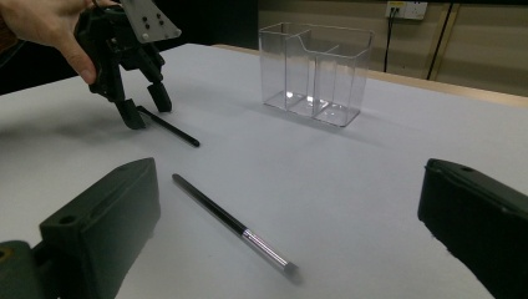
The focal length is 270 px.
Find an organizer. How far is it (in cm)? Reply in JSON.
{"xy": [314, 56], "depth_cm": 30.2}
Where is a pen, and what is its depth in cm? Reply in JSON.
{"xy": [253, 239], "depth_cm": 19.8}
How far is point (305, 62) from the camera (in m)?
0.312
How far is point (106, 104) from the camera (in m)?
0.414
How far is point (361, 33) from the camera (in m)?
0.313
